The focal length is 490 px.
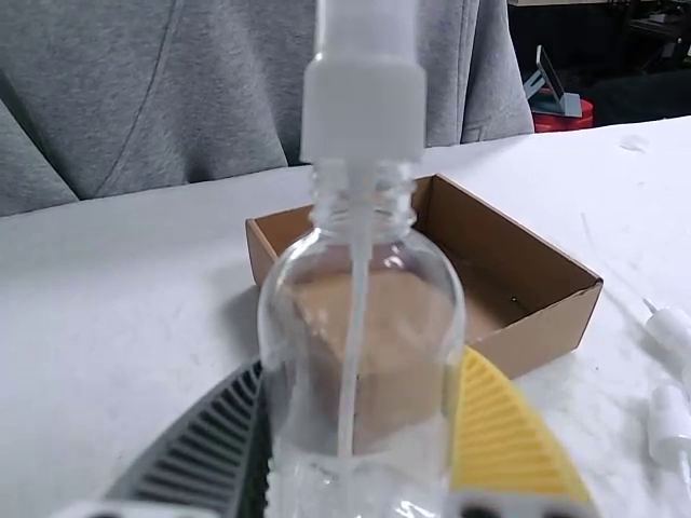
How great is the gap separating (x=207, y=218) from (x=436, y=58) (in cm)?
26.5

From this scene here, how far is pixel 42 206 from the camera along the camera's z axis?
43.3cm

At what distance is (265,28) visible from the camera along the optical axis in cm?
40.2

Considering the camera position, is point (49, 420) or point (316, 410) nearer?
point (316, 410)

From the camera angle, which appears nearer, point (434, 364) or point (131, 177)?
point (434, 364)

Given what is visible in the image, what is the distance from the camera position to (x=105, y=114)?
0.402 m

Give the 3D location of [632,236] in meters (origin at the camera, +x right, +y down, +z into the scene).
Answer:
(0.227, -0.019, 0.389)

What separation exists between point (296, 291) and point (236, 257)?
0.289 meters

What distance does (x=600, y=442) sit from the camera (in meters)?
0.239

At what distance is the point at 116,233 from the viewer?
0.405 metres

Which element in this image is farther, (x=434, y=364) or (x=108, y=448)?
(x=108, y=448)

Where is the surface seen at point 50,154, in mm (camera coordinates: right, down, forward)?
(-252, -90, 415)

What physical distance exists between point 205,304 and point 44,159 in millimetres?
209

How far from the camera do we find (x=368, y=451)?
0.097 m

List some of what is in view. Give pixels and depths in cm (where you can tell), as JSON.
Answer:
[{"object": "cardboard box", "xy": [529, 281], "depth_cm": 30.2}, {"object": "clear bottle", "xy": [362, 325]}]

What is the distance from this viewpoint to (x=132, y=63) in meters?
0.386

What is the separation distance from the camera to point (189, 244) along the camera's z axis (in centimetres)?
39.1

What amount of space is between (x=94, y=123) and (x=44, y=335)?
187 millimetres
